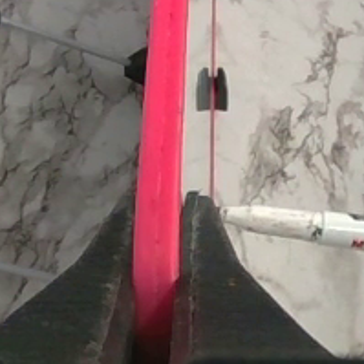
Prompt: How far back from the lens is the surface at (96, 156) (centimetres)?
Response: 45.1 centimetres

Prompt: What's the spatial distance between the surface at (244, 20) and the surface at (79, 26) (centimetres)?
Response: 16.1 centimetres

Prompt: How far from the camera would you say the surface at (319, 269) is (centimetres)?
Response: 52.0 centimetres

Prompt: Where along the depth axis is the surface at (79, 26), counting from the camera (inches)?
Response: 19.4 inches

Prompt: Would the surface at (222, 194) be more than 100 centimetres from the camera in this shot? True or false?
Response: False

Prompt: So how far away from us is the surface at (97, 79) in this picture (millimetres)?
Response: 481 millimetres

